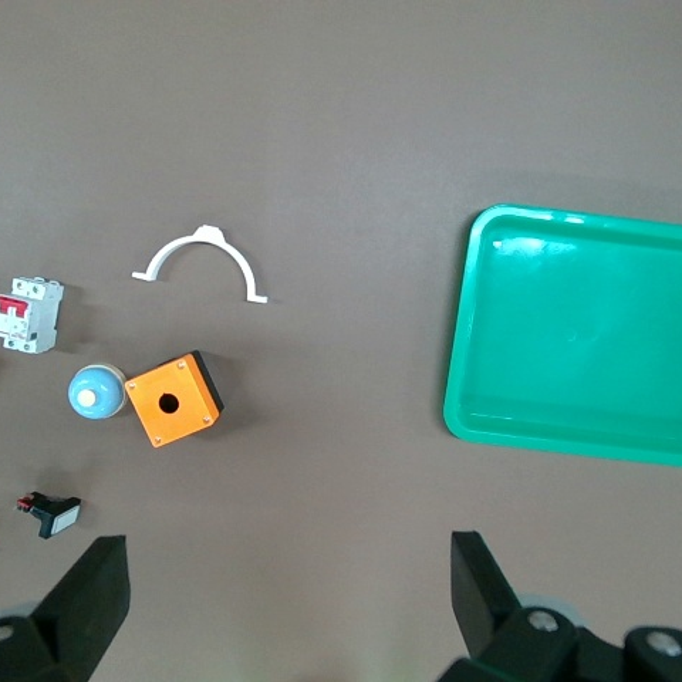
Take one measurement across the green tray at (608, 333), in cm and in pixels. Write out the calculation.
Physical size: about 26.4 cm
Edges: (594, 455), (625, 217)
Apparent size = sqrt((625 - 594)^2 + (455 - 217)^2) = 240 px
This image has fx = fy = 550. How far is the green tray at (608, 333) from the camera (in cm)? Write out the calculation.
Depth = focal length * physical size / apparent size = 550 * 26.4 / 240 = 60.5 cm
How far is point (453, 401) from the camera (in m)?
0.62
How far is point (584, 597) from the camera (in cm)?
67.4
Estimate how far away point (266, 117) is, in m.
0.60
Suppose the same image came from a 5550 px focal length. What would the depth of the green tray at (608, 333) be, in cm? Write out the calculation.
Depth = focal length * physical size / apparent size = 5550 * 26.4 / 240 = 610.5 cm
